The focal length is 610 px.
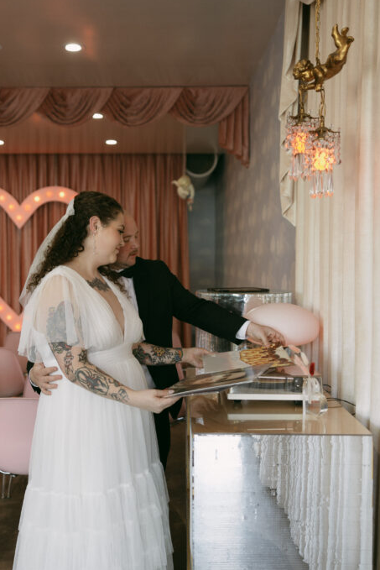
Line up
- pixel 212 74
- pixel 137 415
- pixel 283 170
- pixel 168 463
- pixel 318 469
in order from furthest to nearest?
pixel 212 74 → pixel 168 463 → pixel 283 170 → pixel 137 415 → pixel 318 469

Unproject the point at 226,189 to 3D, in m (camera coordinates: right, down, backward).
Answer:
(0.48, -1.28, -8.29)

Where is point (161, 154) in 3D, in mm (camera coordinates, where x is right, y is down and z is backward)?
(-467, -2109, -9971)

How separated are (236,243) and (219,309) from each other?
4.44 m

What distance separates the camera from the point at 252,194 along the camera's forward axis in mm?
5806

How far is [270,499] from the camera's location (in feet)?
6.22

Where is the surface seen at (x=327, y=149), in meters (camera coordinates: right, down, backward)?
(0.47, -0.47, -2.16)

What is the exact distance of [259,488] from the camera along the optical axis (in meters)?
1.91

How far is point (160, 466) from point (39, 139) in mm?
7026

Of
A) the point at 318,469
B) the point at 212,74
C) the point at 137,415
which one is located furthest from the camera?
the point at 212,74

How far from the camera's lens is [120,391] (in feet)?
6.36

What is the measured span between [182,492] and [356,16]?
2868mm

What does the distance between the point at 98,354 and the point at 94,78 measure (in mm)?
4154

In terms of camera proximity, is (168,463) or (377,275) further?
(168,463)

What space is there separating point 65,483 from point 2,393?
8.62 ft

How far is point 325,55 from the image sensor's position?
2.79 metres

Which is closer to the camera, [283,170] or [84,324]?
[84,324]

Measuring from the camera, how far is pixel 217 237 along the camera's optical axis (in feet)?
31.9

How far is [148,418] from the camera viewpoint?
234 cm

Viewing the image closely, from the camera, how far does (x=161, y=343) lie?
2.78 m

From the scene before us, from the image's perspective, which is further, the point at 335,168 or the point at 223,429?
the point at 335,168

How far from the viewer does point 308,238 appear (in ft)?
9.77

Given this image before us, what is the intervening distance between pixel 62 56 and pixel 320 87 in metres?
3.49
